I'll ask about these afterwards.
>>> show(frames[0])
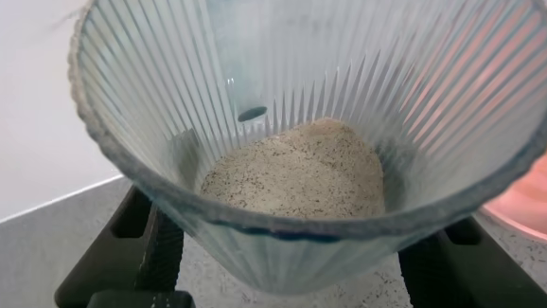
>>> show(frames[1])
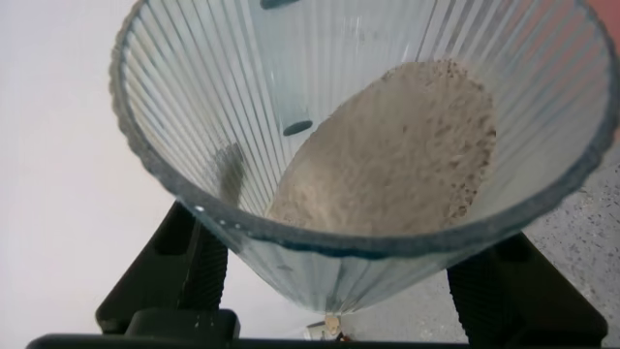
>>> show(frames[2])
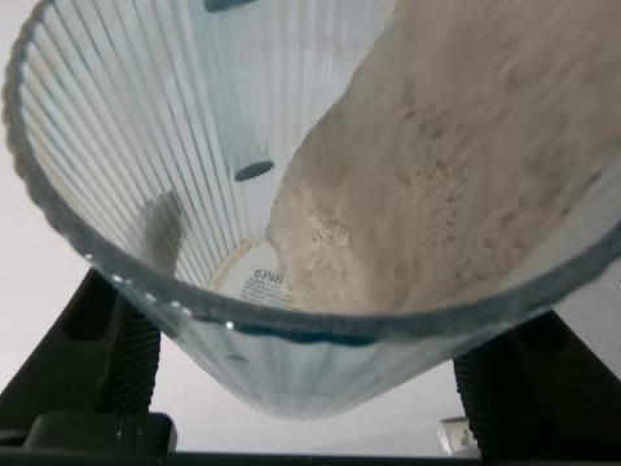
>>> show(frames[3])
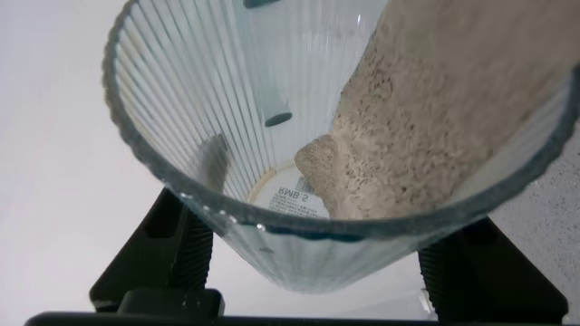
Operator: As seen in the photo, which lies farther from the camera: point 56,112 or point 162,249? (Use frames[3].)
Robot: point 56,112
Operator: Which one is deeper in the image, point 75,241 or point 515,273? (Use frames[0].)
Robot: point 75,241
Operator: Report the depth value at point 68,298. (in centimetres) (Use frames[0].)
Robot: 6.0cm
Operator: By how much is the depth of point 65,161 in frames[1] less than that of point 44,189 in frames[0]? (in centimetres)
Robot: 6.7cm
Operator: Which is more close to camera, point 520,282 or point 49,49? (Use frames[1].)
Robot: point 520,282
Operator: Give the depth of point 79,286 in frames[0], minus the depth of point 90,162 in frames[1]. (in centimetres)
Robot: -37.6cm
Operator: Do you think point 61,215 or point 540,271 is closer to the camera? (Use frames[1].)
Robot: point 540,271
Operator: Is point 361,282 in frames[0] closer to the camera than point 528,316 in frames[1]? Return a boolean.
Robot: false
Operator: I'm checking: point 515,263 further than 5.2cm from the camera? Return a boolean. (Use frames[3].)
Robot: true
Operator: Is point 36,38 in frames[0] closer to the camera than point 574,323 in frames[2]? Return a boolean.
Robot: true
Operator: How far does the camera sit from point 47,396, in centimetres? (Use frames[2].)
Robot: 6.4cm
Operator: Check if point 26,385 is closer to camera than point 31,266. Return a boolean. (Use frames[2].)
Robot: true
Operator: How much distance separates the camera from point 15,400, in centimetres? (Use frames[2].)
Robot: 6.2cm
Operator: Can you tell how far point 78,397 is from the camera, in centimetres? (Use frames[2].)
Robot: 6.4cm
